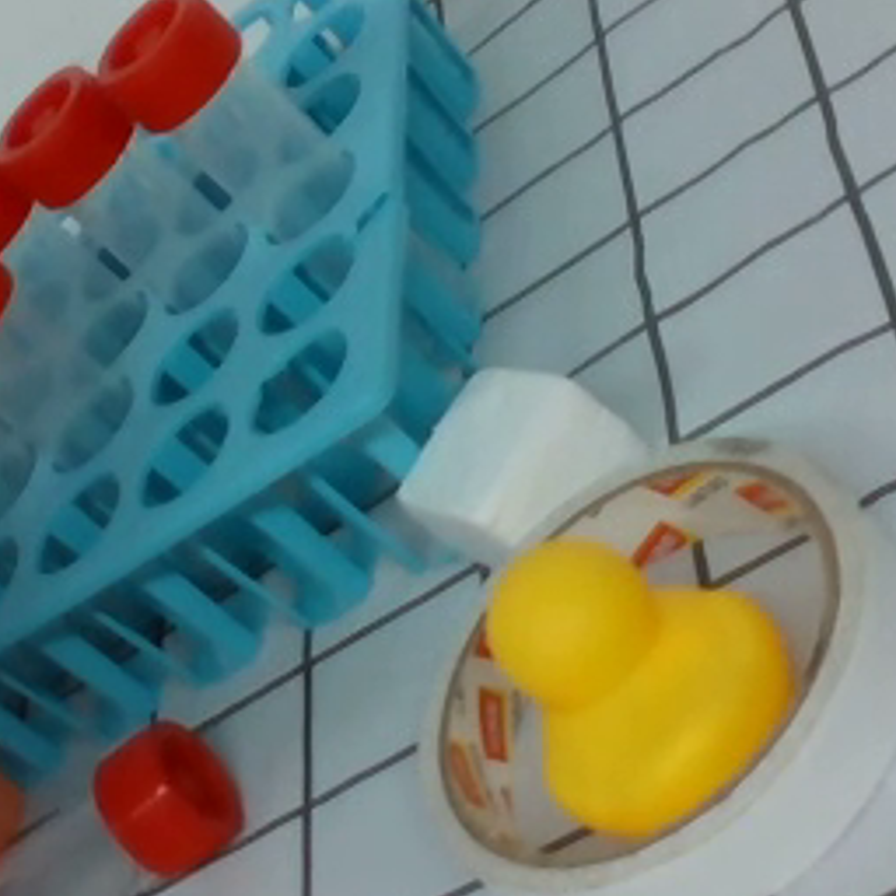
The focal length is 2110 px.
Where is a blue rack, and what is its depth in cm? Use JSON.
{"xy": [274, 407], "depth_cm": 42.8}
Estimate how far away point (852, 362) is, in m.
0.386
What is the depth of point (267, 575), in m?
0.449
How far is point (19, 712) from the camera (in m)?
0.483
